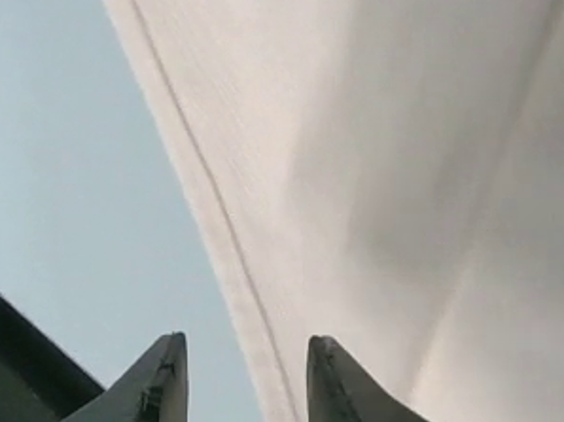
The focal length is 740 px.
Operator: How much distance separates the camera from the napkin seen at <547, 89>? (Unit: cm) A rough figure will do. Don't use digits.
Robot: Fourteen centimetres.
Operator: How much distance separates the camera from the point at <195, 286>? (Unit: cm) A rough figure will do. Don't use digits.
Robot: Twenty-four centimetres.
Operator: How much distance separates the camera from the point at <370, 135>? (Unit: cm) A rough figure will do. Don't use digits.
Robot: Seventeen centimetres.
Operator: How much distance separates the camera from the point at <40, 233>? (Unit: cm) A rough figure will do. Don't use digits.
Robot: Thirty centimetres.
